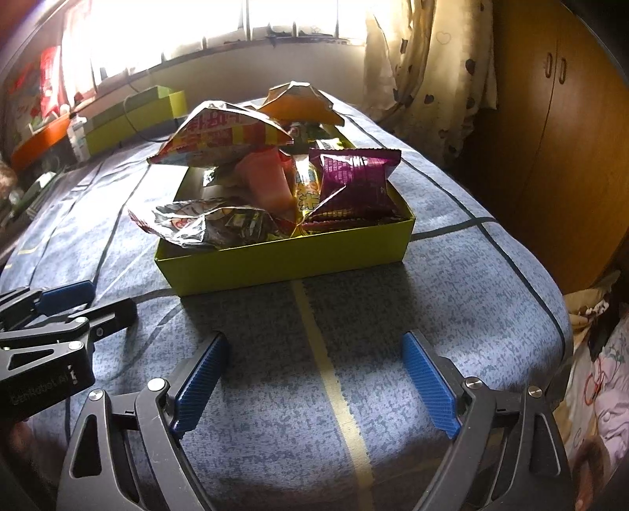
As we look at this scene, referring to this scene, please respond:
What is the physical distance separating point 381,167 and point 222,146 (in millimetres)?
119

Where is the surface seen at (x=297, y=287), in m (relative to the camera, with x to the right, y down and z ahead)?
(-0.009, 0.012, 0.140)

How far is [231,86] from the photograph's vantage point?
1.805 ft

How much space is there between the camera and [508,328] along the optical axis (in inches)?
4.36

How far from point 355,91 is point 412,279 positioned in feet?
2.53

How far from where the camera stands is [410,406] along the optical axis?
9.1cm

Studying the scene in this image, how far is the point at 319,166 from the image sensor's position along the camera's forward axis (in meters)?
0.15

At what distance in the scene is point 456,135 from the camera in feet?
2.28

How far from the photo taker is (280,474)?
2.84 inches

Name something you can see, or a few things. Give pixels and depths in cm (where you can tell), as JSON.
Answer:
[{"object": "curtain", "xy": [429, 79], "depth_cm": 56.6}, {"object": "purple packet", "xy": [354, 185], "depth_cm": 12.5}, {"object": "wooden wardrobe", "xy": [550, 118]}, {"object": "silver foil packet", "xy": [205, 224], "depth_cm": 11.4}]

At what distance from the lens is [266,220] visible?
0.14 m

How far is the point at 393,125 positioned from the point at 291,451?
851 millimetres

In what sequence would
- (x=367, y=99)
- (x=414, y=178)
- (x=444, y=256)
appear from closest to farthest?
1. (x=444, y=256)
2. (x=414, y=178)
3. (x=367, y=99)

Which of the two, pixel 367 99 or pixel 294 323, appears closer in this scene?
pixel 294 323

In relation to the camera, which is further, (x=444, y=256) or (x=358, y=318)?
(x=444, y=256)

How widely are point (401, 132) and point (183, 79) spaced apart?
76.4 centimetres

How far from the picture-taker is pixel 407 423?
0.279ft

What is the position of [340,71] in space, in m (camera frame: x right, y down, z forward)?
(0.085, -0.626, 0.582)
